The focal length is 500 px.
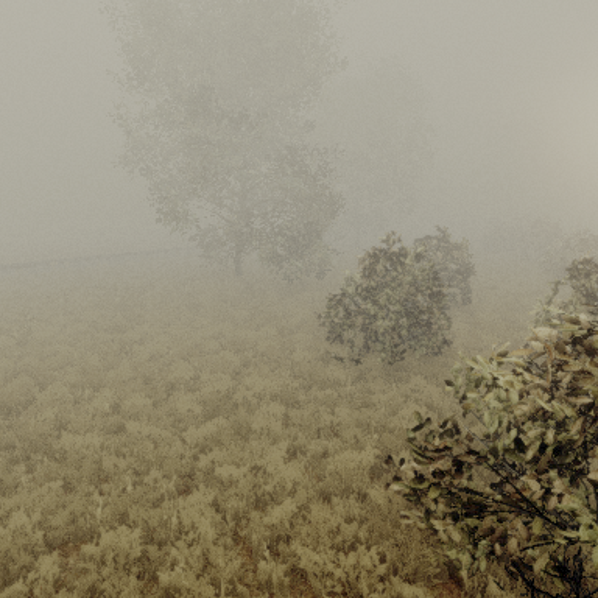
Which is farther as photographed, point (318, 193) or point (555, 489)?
point (318, 193)

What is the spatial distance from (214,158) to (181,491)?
1830cm

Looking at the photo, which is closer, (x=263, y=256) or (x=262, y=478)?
(x=262, y=478)

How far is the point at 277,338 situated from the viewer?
15.7 metres

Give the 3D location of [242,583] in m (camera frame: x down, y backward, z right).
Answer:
(3.46, -6.61, -0.68)

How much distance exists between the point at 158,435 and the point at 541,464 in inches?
295

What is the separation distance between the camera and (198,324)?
18.5 meters

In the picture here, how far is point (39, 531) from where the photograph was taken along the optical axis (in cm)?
693

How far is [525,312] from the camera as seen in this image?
19.8 meters

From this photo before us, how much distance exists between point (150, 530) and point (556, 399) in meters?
5.55

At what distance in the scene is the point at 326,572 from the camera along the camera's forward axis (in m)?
6.18

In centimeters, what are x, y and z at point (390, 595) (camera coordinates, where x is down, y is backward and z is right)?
(330, -599, 104)

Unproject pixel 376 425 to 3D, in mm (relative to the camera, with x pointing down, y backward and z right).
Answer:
(2469, -10224, 1560)

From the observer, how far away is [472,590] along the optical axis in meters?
6.19

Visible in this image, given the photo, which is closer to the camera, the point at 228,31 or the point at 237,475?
the point at 237,475

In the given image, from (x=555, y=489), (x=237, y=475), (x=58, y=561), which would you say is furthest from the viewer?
(x=237, y=475)

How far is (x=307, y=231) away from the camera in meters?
27.8

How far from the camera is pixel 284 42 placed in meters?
24.7

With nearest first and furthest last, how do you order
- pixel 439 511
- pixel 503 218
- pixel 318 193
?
pixel 439 511, pixel 318 193, pixel 503 218

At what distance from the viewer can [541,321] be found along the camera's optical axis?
39.1 ft
